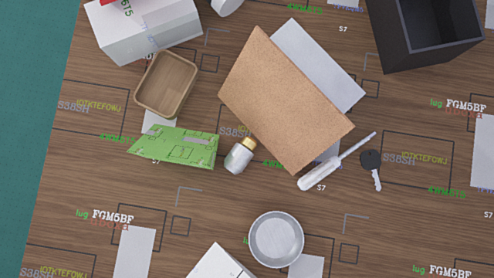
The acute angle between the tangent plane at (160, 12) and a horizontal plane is 0 deg.
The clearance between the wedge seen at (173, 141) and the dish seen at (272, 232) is 7.6 cm.
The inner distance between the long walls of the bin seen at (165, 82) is 4.9 cm.
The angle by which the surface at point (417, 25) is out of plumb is 90 deg.
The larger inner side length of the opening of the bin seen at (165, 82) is 6.8 cm.
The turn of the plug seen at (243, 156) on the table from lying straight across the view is 55 deg.
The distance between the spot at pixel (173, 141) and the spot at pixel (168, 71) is 10.0 cm.
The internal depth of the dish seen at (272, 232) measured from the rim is 1.3 cm.
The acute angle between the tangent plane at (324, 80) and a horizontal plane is 0 deg.
